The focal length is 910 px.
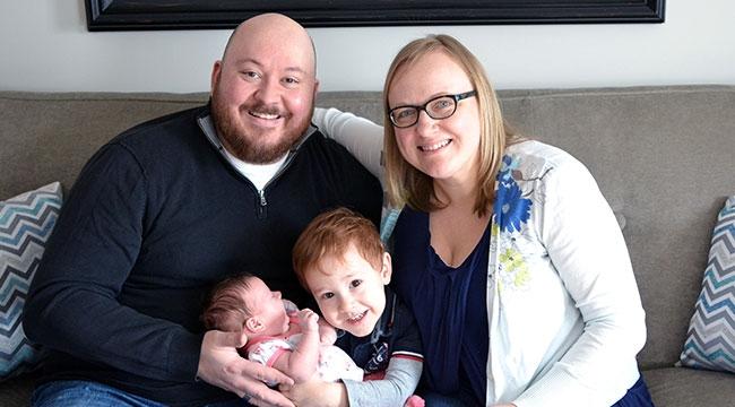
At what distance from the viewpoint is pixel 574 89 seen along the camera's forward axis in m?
2.41

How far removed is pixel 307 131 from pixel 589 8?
0.93 meters

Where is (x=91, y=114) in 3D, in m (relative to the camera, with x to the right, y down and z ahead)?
(-0.73, -0.23, 2.40)

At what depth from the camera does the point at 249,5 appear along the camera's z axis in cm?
256

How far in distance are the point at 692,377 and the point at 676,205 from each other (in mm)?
417

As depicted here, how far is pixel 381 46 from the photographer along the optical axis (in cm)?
261

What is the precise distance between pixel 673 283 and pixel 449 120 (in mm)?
781

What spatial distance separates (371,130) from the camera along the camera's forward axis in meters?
2.24

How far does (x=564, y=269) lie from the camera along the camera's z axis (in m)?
1.82

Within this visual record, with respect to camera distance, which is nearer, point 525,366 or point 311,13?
point 525,366

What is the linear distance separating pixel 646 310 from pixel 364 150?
79 cm

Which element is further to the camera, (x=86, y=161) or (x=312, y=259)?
(x=86, y=161)

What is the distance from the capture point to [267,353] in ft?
6.16

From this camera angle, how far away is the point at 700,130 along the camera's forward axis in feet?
7.53

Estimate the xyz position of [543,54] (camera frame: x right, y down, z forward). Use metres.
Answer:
(0.51, -0.43, 2.62)

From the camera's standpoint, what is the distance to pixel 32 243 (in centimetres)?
217

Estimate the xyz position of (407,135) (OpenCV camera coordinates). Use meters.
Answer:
(0.08, -0.14, 1.87)

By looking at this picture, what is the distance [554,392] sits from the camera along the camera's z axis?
1.78m

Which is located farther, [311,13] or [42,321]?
[311,13]

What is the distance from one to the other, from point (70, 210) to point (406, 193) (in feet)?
2.40

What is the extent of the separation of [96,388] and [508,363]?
88cm
